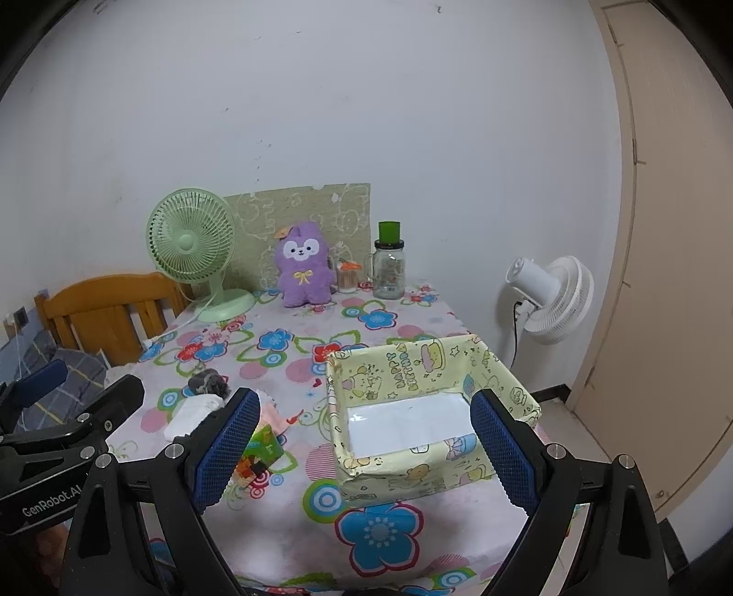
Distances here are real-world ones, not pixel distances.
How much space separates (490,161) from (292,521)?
92.8 centimetres

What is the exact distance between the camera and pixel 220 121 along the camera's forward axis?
560 millimetres

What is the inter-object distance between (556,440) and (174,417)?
56.44 inches

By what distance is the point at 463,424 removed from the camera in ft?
1.072

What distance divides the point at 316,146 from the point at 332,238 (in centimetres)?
26.1

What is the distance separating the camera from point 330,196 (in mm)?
705

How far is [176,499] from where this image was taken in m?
0.047

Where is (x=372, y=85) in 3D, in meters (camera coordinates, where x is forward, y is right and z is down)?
(0.572, 0.022, -0.608)

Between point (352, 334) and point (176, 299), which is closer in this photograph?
point (352, 334)

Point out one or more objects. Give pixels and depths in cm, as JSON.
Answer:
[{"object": "white floor fan", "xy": [549, 298], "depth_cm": 69.0}, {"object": "yellow patterned box", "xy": [425, 412], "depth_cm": 34.8}]

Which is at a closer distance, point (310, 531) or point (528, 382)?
point (310, 531)

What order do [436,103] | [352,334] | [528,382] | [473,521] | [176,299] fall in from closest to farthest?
1. [473,521]
2. [352,334]
3. [436,103]
4. [176,299]
5. [528,382]

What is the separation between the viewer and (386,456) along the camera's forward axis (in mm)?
196

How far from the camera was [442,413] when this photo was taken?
0.347 metres

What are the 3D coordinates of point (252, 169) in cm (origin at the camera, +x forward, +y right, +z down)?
(64.1, -29.8, -38.6)

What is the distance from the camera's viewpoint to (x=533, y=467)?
0.198 feet

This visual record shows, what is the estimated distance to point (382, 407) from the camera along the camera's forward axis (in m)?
0.357

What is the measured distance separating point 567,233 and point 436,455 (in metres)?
1.006
